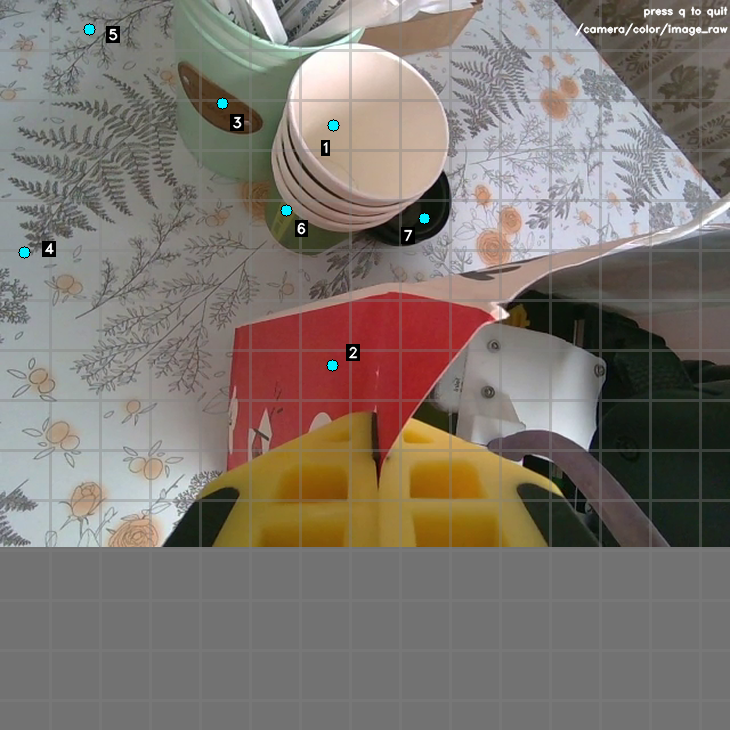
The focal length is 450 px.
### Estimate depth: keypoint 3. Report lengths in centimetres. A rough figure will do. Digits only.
27

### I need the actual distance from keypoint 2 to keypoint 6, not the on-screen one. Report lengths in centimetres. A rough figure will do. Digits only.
17

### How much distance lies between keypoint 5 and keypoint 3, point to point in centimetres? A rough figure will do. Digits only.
17

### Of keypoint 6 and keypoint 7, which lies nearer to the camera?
keypoint 6

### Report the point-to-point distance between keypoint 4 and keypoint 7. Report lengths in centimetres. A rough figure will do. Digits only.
29

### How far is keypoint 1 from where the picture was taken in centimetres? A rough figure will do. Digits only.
29

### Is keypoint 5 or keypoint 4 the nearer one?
keypoint 4

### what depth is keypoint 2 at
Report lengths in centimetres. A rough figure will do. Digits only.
12

